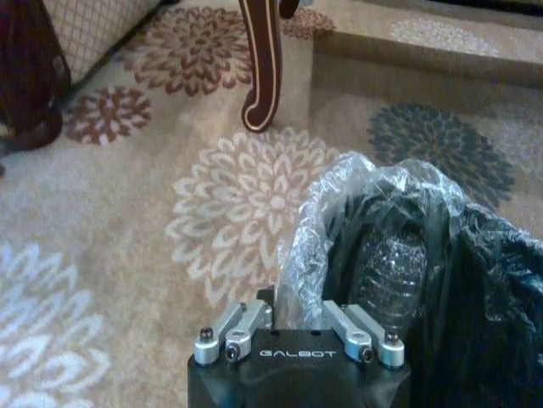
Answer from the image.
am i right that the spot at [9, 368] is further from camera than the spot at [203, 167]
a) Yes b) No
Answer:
b
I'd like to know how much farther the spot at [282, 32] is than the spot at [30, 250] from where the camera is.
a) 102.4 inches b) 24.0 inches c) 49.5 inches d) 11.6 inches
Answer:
b
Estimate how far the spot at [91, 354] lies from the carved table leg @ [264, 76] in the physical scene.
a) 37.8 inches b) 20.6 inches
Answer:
b
